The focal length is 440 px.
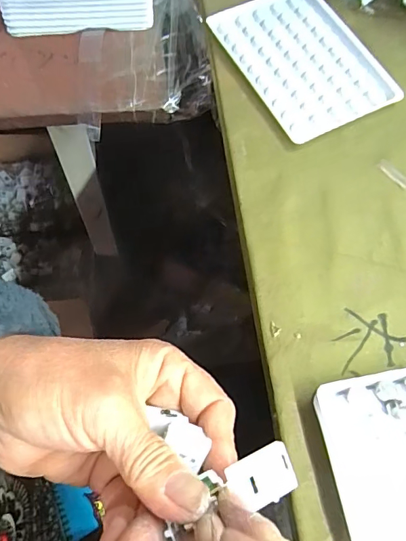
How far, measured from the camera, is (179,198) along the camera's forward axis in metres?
0.899

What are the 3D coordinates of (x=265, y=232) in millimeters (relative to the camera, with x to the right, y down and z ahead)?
(39, -24, 281)

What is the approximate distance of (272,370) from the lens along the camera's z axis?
251 millimetres

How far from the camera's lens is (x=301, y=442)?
0.236 meters

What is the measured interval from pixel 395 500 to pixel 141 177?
2.491 feet

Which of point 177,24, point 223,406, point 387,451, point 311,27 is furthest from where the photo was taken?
point 177,24

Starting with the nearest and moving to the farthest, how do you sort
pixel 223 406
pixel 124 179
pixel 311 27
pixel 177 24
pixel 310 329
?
pixel 223 406
pixel 310 329
pixel 311 27
pixel 177 24
pixel 124 179

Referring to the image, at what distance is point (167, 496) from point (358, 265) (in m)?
0.178

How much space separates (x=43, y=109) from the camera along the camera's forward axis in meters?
0.359

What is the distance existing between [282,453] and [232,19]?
314 millimetres

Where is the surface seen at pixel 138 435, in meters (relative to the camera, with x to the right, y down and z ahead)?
(-0.025, 0.065, 0.173)

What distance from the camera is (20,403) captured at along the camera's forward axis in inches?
6.87

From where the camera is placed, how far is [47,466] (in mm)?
198

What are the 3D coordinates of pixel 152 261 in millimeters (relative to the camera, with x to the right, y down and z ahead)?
(-107, -19, 925)

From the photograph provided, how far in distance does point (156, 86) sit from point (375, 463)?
0.320m

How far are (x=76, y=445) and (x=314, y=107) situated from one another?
26.5 cm

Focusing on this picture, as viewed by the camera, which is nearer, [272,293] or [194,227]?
[272,293]

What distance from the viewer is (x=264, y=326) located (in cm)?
25.9

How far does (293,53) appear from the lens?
333mm

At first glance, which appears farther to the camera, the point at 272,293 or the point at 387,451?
the point at 272,293

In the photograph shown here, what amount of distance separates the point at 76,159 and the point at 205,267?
0.451m

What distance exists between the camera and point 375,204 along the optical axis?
0.288 m

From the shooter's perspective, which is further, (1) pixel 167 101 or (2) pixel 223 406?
(1) pixel 167 101
